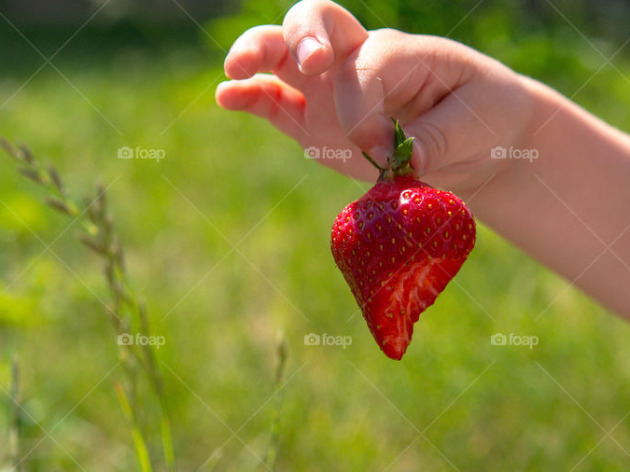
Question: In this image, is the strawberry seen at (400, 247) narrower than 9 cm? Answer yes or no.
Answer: Yes.

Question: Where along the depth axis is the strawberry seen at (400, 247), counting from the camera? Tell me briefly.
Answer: 40.6 cm, roughly.

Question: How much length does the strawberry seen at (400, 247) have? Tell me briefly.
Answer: Best guess, 6.1 cm.

